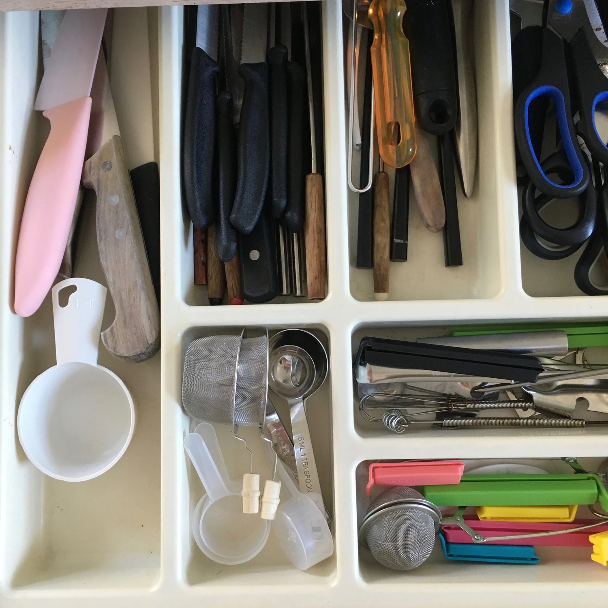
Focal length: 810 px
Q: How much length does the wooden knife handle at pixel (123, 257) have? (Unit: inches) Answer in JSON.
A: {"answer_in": 4.9}
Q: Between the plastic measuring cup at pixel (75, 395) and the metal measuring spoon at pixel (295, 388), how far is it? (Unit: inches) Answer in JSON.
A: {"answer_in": 5.1}
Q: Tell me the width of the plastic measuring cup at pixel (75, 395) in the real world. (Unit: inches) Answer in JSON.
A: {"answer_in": 2.5}
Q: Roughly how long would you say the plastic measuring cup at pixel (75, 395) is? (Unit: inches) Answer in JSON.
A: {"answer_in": 4.7}
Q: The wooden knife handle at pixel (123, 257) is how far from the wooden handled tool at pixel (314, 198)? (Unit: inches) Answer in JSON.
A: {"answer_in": 4.5}
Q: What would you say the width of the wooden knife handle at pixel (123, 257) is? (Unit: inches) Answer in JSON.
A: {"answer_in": 1.0}
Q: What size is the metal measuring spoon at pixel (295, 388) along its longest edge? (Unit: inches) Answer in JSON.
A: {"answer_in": 4.4}
